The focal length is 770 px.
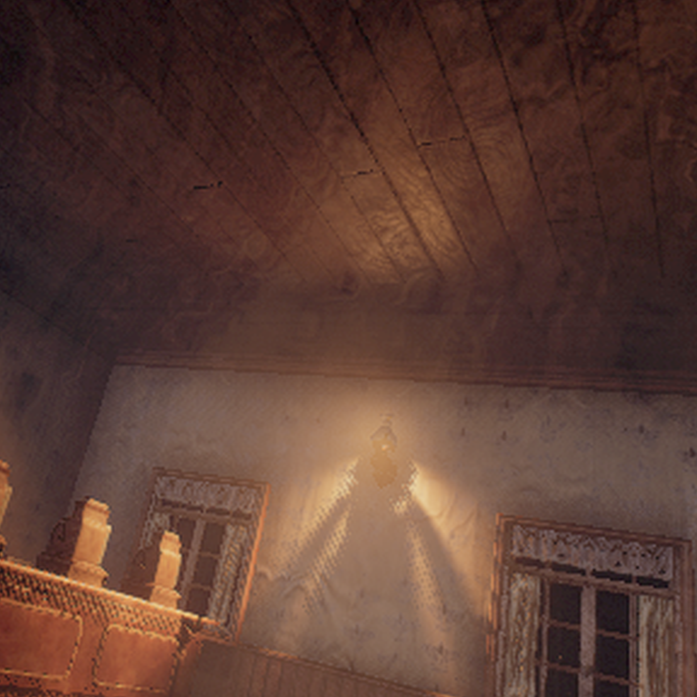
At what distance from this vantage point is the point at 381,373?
872 cm

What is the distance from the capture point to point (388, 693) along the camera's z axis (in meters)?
7.52

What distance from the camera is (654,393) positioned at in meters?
7.78

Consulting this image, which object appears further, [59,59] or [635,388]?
[635,388]

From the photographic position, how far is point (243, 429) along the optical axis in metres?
9.15

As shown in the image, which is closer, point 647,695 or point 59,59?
point 59,59

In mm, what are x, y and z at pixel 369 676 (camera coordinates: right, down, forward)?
(130, 2971, 7658)

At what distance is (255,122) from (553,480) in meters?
4.60

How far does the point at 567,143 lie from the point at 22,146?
4032 millimetres

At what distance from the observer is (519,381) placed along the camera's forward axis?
26.8 feet

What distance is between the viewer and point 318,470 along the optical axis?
8629 millimetres

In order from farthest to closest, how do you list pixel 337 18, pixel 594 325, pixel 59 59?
pixel 594 325
pixel 59 59
pixel 337 18

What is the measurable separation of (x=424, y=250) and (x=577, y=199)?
135 centimetres

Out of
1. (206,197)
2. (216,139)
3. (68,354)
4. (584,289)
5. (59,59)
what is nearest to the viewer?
(59,59)

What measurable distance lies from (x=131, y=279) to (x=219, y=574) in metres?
3.29

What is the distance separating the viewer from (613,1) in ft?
12.3

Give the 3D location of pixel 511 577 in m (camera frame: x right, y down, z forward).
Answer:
(1.40, 2.00, 7.55)

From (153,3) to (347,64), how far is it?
1.17 m

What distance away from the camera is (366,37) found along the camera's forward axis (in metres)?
4.17

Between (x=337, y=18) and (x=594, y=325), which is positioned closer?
(x=337, y=18)

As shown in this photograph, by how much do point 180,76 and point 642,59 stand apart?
8.68 feet

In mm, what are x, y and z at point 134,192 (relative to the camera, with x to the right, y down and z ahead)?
(-1789, -1302, 6173)

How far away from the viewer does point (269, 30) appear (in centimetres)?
420
